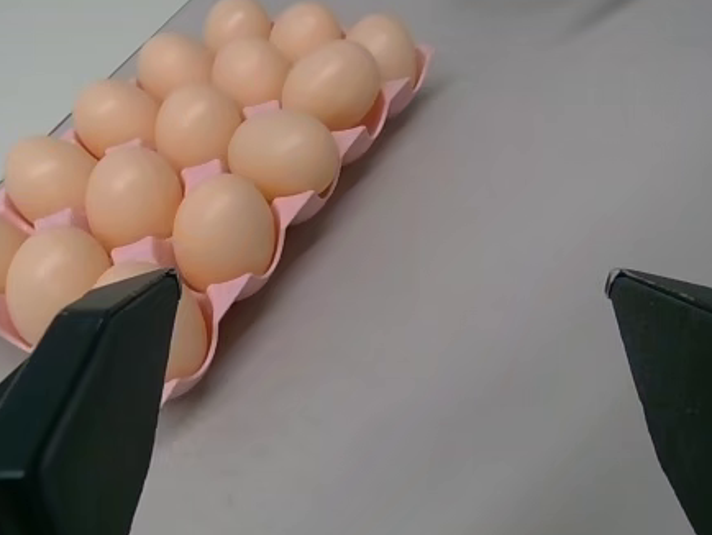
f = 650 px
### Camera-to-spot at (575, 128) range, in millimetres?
Approximately 312 mm

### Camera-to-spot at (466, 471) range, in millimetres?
Approximately 205 mm

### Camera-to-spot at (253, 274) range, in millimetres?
Approximately 238 mm

